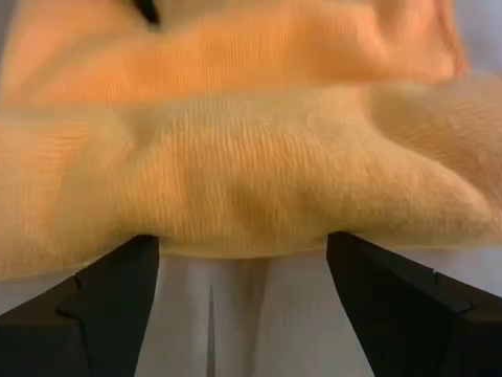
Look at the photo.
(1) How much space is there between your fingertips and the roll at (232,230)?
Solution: about 1.0 centimetres
